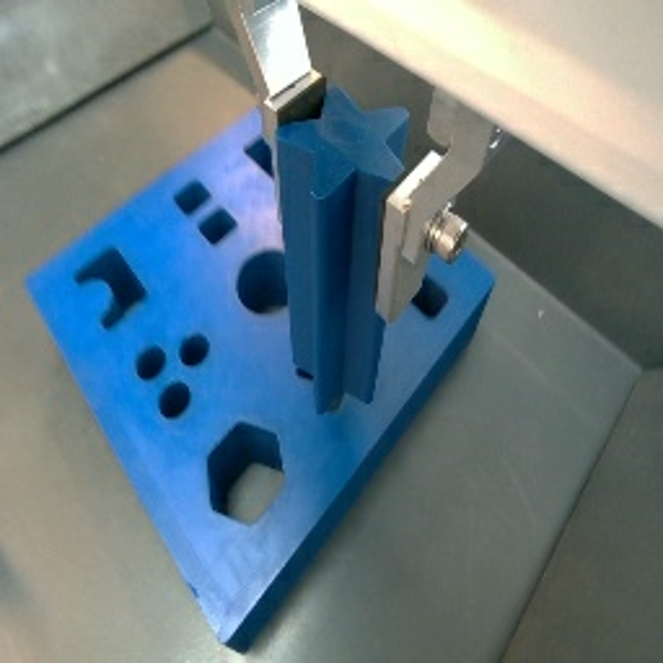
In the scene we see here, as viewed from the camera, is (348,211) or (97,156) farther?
(97,156)

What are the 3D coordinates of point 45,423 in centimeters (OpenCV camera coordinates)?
(-19.7, 4.9, 28.3)

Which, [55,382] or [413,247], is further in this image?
[55,382]

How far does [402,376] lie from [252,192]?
0.155 m

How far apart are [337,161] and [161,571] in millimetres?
217

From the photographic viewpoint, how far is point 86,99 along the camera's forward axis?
0.444 metres

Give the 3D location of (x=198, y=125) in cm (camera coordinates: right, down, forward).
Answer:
(-13.3, -16.3, 42.5)

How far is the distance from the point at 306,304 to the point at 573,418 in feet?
0.740

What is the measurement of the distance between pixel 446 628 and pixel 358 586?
51mm

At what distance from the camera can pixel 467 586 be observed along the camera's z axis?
234 mm

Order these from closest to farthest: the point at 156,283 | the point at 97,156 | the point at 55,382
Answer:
the point at 156,283
the point at 55,382
the point at 97,156

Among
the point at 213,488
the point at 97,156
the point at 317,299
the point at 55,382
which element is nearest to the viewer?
the point at 317,299

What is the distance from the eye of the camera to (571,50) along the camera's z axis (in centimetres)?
6.5

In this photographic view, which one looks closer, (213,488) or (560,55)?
(560,55)

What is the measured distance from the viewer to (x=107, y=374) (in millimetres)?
240

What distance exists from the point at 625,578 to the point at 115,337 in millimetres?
300

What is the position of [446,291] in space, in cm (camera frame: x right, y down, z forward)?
(8.0, -2.0, 26.3)

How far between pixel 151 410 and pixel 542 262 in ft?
0.963

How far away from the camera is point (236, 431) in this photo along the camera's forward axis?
9.03 inches

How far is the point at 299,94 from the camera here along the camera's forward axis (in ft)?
0.407

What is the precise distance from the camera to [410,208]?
0.103 m

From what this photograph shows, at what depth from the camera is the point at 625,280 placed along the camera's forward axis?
276 mm

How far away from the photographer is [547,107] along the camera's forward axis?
0.231ft
